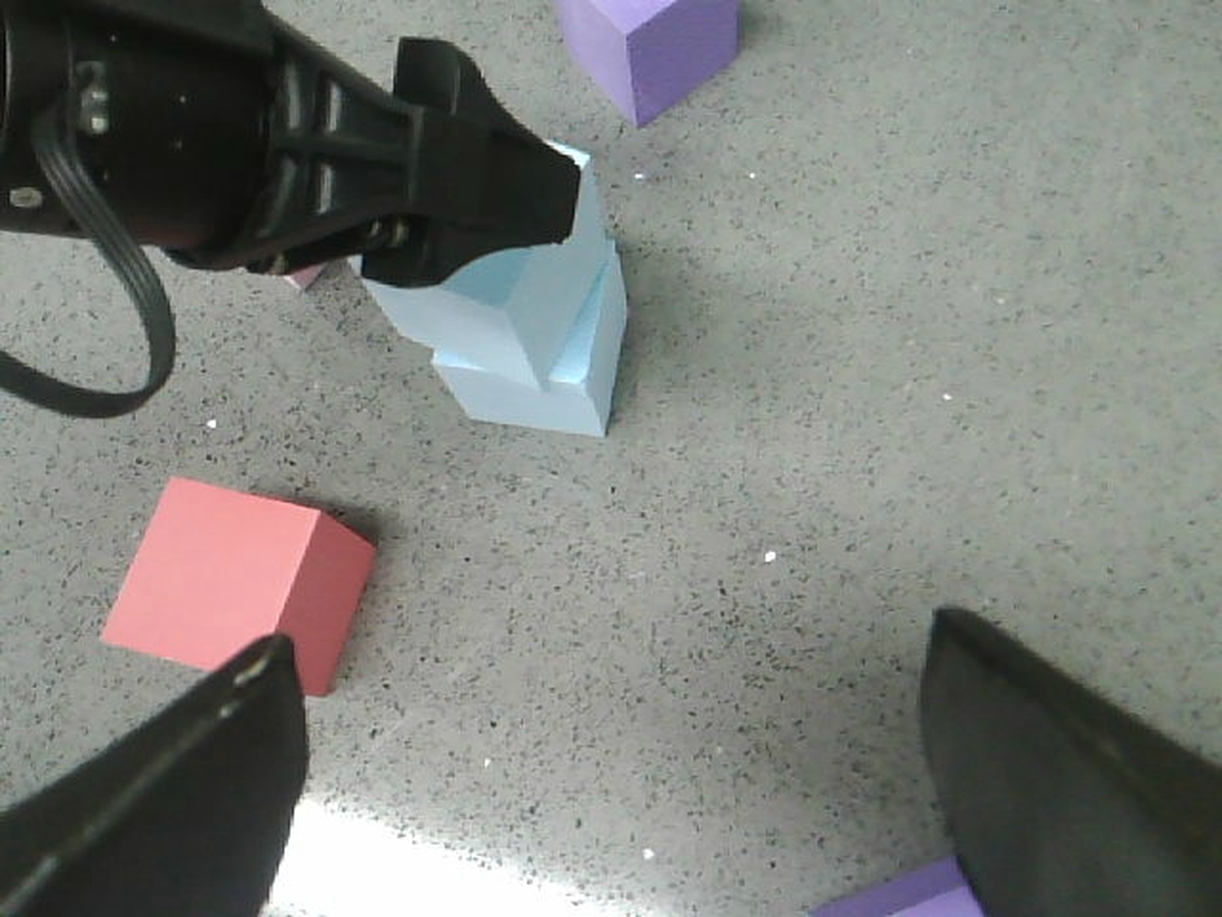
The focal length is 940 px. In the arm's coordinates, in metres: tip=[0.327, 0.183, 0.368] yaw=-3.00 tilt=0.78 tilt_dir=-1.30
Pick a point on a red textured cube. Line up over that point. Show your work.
Red textured cube: at (235, 568)
Spot straight below the gripper: (716, 794)
Gap right in the image ≈ -0.160 m
Gap up in the image ≈ 0.074 m
Image right, in the arm's axes = (cos(yaw), sin(yaw)) = (cos(-3.00), sin(-3.00)) = (-0.990, -0.141)
Image up, in the arm's axes = (-sin(yaw), cos(yaw)) = (0.141, -0.990)
Move = gap right × image right + gap up × image up = -0.160 × (-0.990, -0.141) + 0.074 × (0.141, -0.990) = (0.169, -0.051) m
Target = tip + move = (0.327, 0.183) + (0.169, -0.051) = (0.496, 0.132) m
Length of the move = √(0.169² + (-0.051)²) = 0.177 m
Lined up already (within 0.02 m)? 0.177 ≥ 0.02, so no
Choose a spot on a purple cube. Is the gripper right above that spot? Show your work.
Purple cube: at (646, 48)
Spot straight below the gripper: (716, 794)
Gap right in the image ≈ -0.010 m
Gap up in the image ≈ 0.296 m
Image right, in the arm's axes = (cos(yaw), sin(yaw)) = (cos(-3.00), sin(-3.00)) = (-0.990, -0.141)
Image up, in the arm's axes = (-sin(yaw), cos(yaw)) = (0.141, -0.990)
Move = gap right × image right + gap up × image up = -0.010 × (-0.990, -0.141) + 0.296 × (0.141, -0.990) = (0.052, -0.292) m
Target = tip + move = (0.327, 0.183) + (0.052, -0.292) = (0.379, -0.109) m
Length of the move = √(0.052² + (-0.292)²) = 0.297 m
Lined up (within 0.02 m)? 0.297 ≥ 0.02, so no
